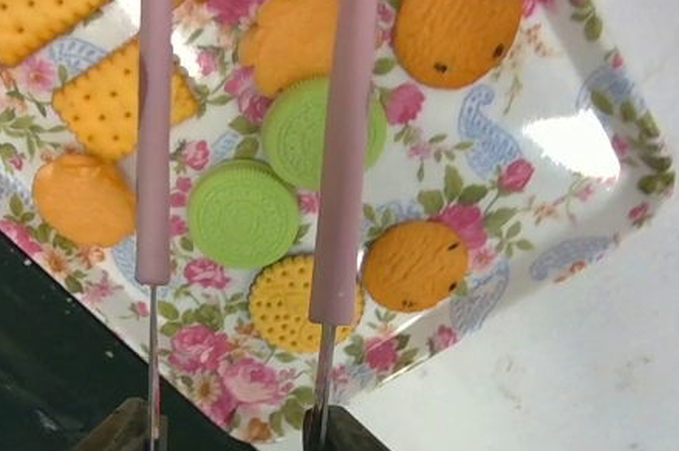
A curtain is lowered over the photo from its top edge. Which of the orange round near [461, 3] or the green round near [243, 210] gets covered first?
the orange round
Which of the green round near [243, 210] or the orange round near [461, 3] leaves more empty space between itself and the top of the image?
the green round
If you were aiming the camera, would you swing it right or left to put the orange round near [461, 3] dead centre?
right
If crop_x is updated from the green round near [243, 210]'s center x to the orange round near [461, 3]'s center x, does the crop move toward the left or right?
right
